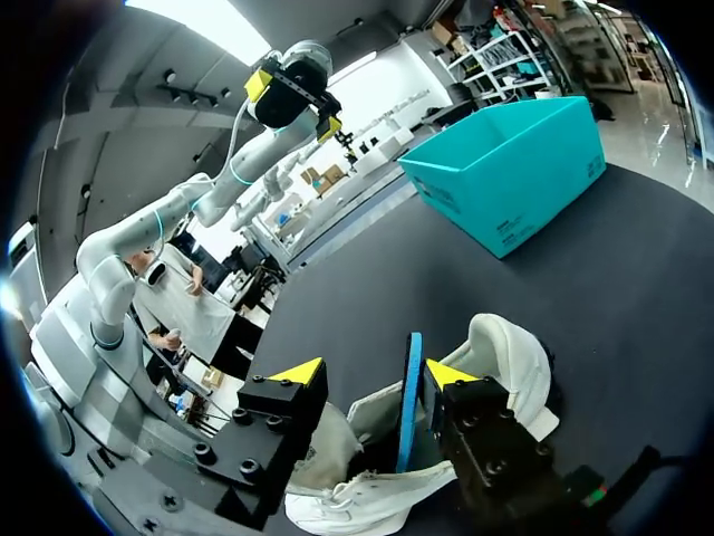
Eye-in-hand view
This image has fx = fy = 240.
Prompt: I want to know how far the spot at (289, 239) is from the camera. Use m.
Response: Close to 2.773 meters.

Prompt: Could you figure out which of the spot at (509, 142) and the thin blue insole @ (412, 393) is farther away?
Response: The spot at (509, 142) is further away.

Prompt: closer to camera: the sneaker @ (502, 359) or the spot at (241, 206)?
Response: The sneaker @ (502, 359), I think.

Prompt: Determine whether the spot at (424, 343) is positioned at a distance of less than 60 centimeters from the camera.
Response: Yes.

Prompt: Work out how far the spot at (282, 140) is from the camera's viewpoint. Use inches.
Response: Depth: 16.9 inches.

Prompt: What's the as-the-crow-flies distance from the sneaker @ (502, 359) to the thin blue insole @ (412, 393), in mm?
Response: It comes to 50 millimeters.

